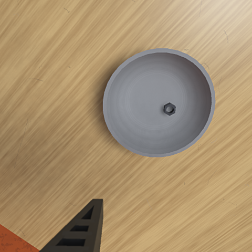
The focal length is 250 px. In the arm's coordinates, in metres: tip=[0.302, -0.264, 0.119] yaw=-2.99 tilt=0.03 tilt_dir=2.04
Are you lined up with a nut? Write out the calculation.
Nut: pixel (171, 111)
Going straight down, the gripper lands at: (158, 120)
Gap right in the image ~ 0.012 m
Gap up in the image ~ 0.009 m
Image right, in the arm's axes = (cos(yaw), sin(yaw)) = (cos(-2.99), sin(-2.99)) = (-0.989, -0.151)
Image up, in the arm's axes = (-sin(yaw), cos(yaw)) = (0.151, -0.989)
Move = gap right * image right + gap up * image up = 0.012 * (-0.989, -0.151) + 0.009 * (0.151, -0.989) = (-0.011, -0.011) m
Goal = tip + move = (0.302, -0.264) + (-0.011, -0.011) = (0.291, -0.275) m
Distance to move = sqrt((-0.011)**2 + (-0.011)**2) = 0.016 m
Lined up (within 0.02 m)? 0.016 < 0.02, so yes
